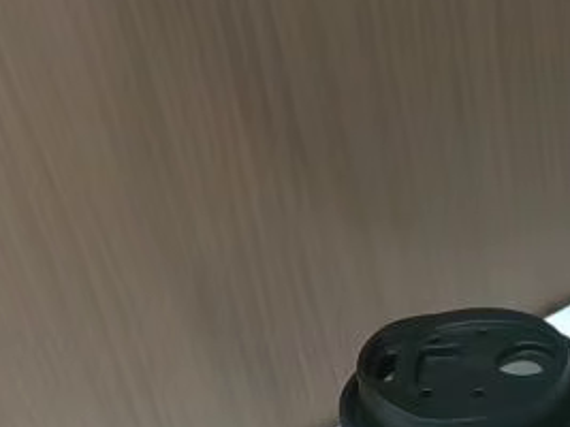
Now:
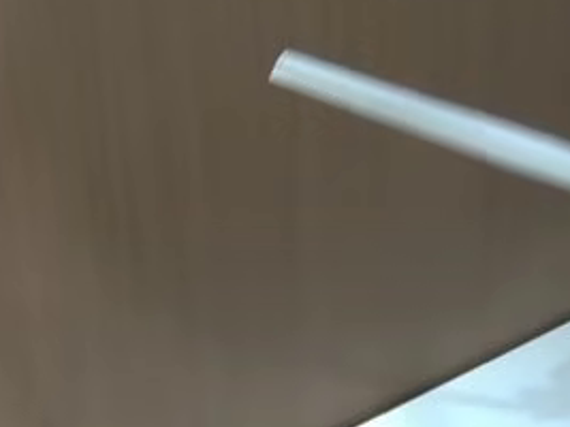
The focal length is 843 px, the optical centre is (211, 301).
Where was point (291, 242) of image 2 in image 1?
[469, 111]
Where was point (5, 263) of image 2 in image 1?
[165, 165]
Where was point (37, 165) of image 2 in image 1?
[185, 59]
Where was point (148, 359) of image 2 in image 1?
[325, 251]
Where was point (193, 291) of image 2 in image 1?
[365, 175]
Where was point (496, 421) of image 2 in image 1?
out of view
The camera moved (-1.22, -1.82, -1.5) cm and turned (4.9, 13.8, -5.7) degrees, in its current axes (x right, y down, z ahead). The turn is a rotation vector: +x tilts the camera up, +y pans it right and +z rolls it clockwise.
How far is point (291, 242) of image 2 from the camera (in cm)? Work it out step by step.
Match in image 1: (469, 111)
Lens distortion: small
Corrected for the turn = (469, 111) rotated by (-4.9, -13.8, 5.7) degrees = (269, 207)
Disparity in y = 207 − 242 = -35 px
Pixels from centre = 207 − 301 = -94 px
Depth = (focal length × move down − pixels from centre × move ahead) / disparity = (843 × (-1.82) − (-94) × (-1.5)) / (-35) = (-1534.26 − 141) / (-35) = -1675.26 / (-35) = 47.9 cm
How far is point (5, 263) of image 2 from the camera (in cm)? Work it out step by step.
Match in image 1: (165, 165)
Lens distortion: small
Corrected for the turn = (165, 165) rotated by (-4.9, -13.8, 5.7) degrees = (-33, 220)
Disparity in y = 220 − 263 = -43 px
Pixels from centre = 220 − 301 = -81 px
Depth = (focal length × move down − pixels from centre × move ahead) / disparity = (843 × (-1.82) − (-81) × (-1.5)) / (-43) = (-1534.26 − 121.5) / (-43) = -1655.76 / (-43) = 38.5 cm
